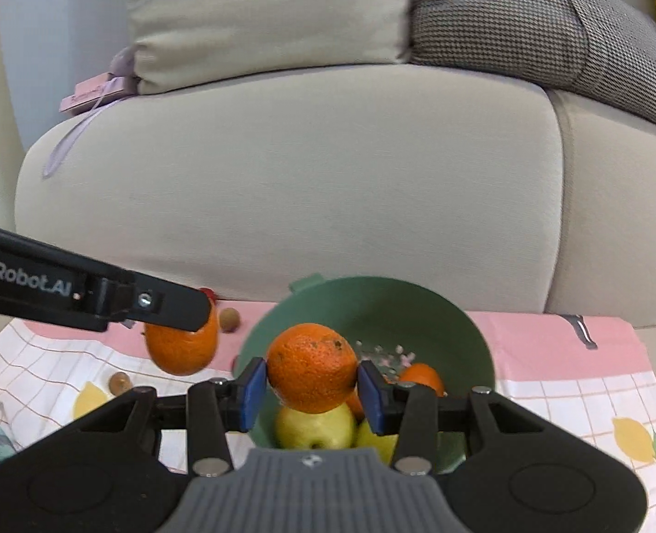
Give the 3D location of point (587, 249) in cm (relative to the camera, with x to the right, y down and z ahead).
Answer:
(32.7, -2.7, 34.6)

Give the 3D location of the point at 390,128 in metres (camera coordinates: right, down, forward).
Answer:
(0.069, -0.154, 0.360)

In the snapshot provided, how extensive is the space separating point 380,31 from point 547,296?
0.401 meters

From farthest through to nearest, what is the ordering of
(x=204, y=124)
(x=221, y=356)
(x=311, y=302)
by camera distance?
(x=204, y=124) → (x=221, y=356) → (x=311, y=302)

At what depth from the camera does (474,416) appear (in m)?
0.075

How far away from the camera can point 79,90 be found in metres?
0.477

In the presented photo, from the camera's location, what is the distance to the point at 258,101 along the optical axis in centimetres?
38.0

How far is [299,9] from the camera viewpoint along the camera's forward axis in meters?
0.344

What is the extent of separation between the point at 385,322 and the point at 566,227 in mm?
261

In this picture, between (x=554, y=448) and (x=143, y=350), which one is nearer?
(x=554, y=448)

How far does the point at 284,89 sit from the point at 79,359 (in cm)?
40.7

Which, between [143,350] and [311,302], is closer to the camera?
[311,302]

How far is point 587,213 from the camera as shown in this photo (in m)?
0.337

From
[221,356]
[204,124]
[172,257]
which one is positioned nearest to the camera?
[221,356]

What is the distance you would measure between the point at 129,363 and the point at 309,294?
0.232 m

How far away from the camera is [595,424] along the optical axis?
0.230 meters

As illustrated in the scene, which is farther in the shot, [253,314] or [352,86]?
[253,314]

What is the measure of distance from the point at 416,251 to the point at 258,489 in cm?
36.1

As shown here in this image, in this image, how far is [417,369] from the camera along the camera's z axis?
0.274 m

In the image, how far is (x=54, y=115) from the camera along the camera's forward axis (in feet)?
2.016

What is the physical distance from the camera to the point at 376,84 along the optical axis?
36.1 centimetres

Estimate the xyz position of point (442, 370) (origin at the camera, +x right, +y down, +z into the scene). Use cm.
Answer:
(10.3, 9.2, 28.8)

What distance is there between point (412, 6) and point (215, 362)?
51.6 cm
